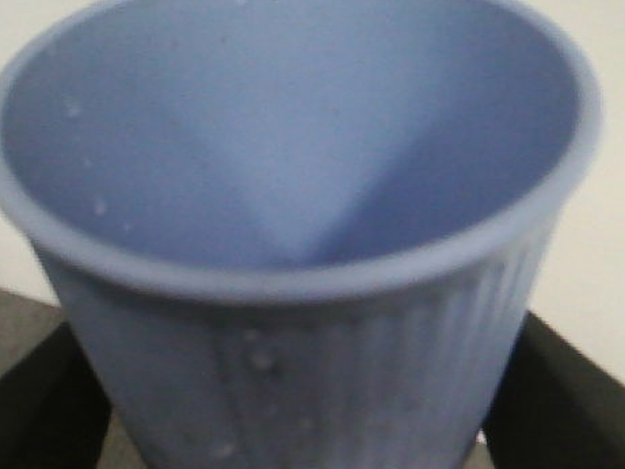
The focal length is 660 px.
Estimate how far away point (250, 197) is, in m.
0.140
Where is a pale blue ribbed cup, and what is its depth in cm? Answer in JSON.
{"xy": [286, 180], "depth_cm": 13.9}
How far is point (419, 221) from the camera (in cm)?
13.3
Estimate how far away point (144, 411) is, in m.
0.082
